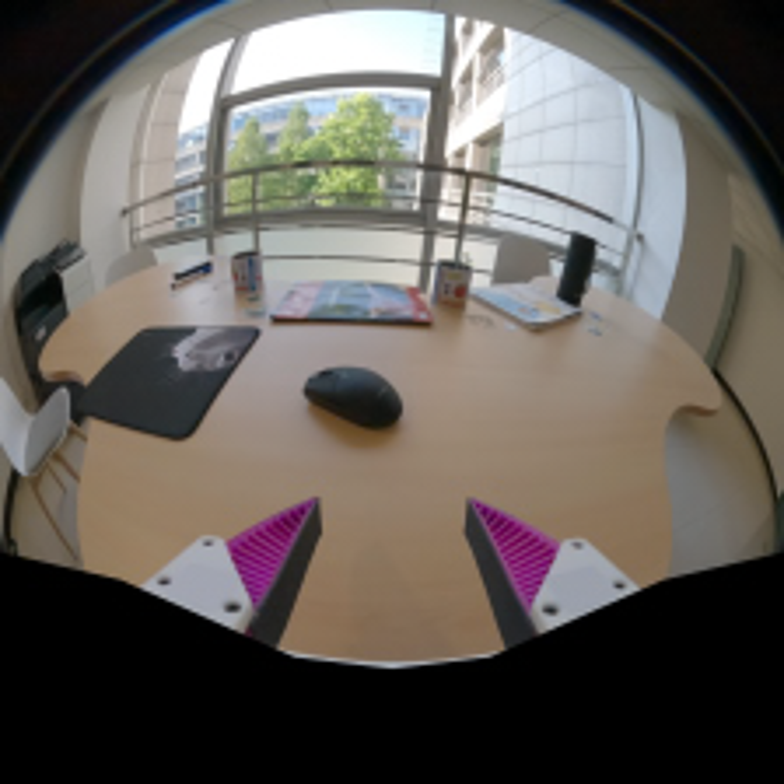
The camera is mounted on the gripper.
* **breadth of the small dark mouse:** 54 mm
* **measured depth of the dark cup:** 650 mm
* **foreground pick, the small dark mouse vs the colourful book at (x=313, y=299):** the small dark mouse
